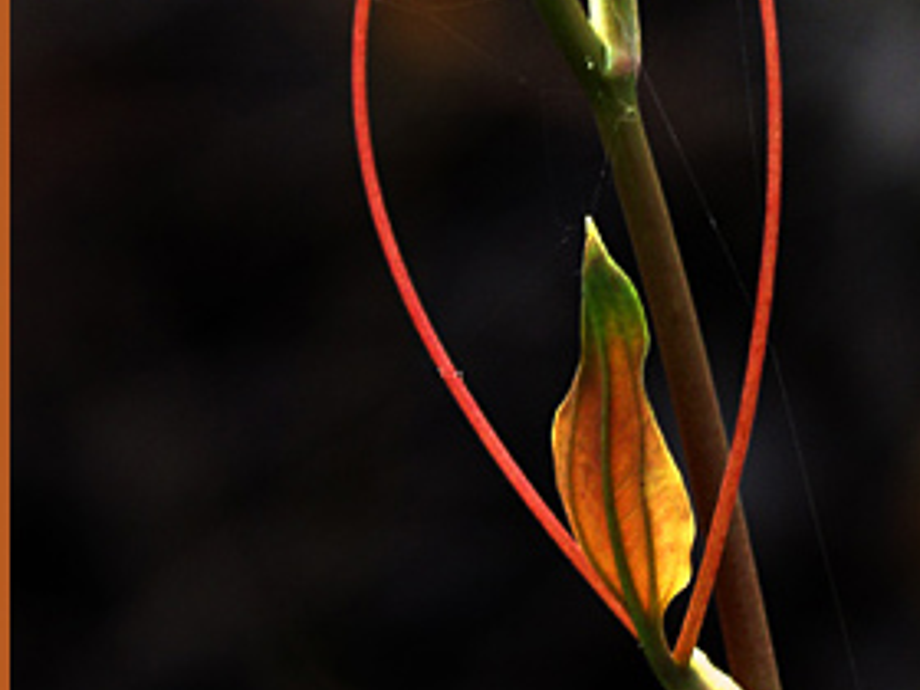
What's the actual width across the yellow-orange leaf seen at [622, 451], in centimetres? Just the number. 0.5
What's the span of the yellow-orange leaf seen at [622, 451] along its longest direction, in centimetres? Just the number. 1.9
